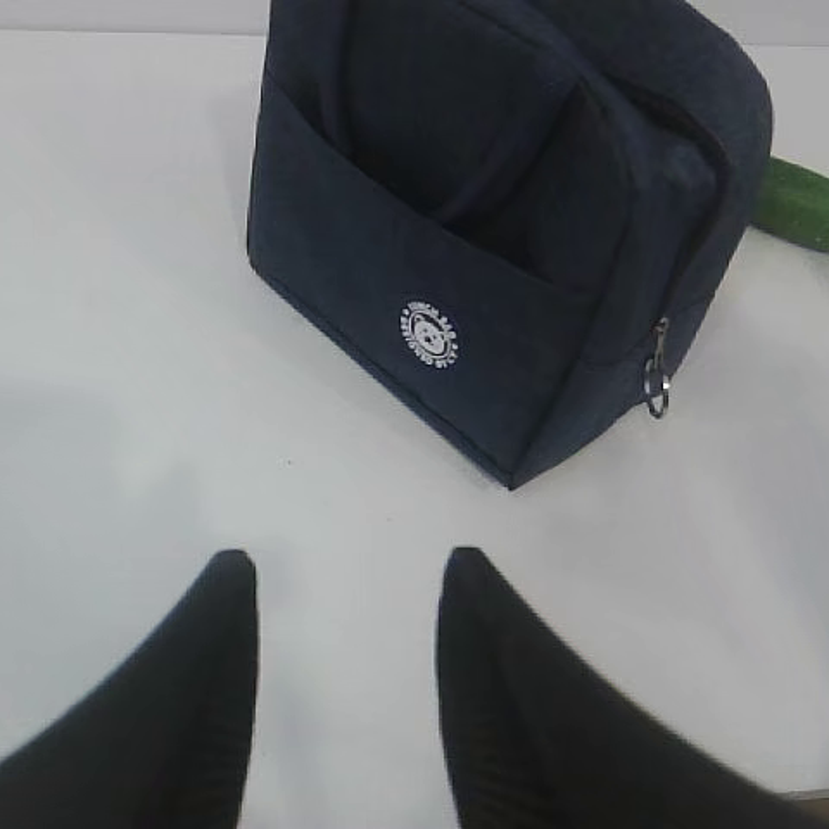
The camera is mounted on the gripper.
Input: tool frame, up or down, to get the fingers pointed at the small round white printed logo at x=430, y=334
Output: Move the gripper down.
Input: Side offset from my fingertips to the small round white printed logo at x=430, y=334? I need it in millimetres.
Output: 41 millimetres to the right or so.
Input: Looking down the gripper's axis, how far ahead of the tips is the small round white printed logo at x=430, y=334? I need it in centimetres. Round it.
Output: 26 centimetres or so.
